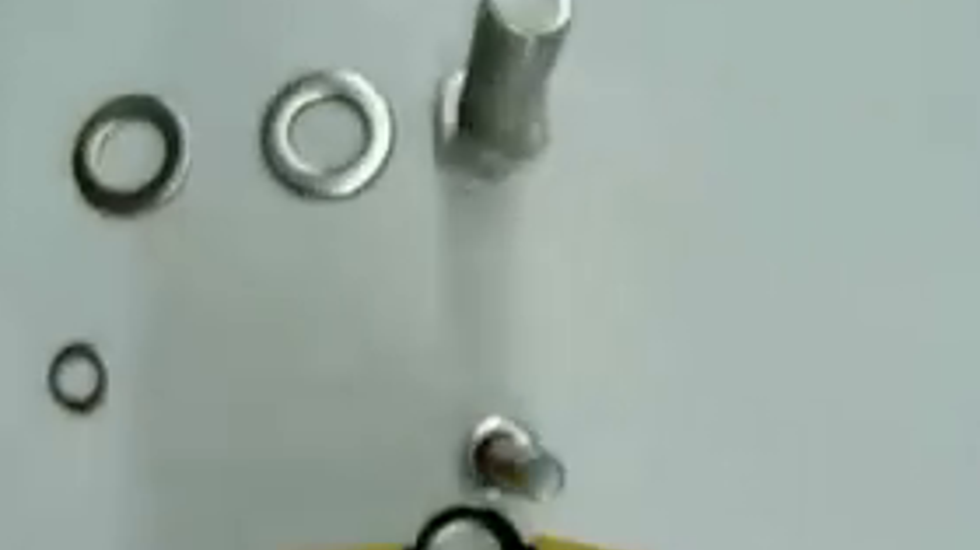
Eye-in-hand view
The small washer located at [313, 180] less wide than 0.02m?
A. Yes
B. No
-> B
